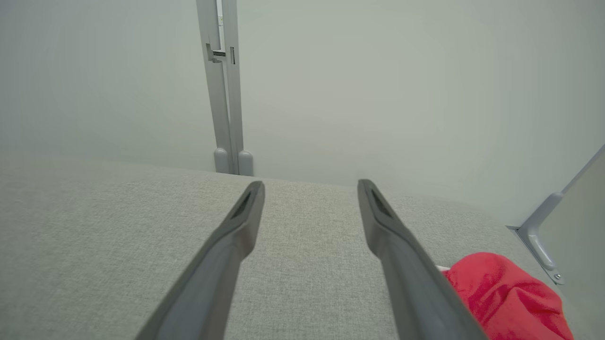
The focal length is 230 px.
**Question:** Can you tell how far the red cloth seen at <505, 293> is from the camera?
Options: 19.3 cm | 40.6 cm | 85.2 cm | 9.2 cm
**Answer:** 19.3 cm

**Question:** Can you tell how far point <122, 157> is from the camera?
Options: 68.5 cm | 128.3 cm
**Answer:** 68.5 cm

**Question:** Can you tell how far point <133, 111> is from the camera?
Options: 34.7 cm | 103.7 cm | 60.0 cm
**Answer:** 60.0 cm

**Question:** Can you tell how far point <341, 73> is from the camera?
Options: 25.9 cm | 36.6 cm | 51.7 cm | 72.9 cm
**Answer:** 51.7 cm

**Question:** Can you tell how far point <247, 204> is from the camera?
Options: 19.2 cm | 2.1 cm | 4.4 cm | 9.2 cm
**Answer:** 9.2 cm

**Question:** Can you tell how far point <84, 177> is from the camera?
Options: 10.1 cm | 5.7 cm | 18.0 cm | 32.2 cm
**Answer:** 32.2 cm

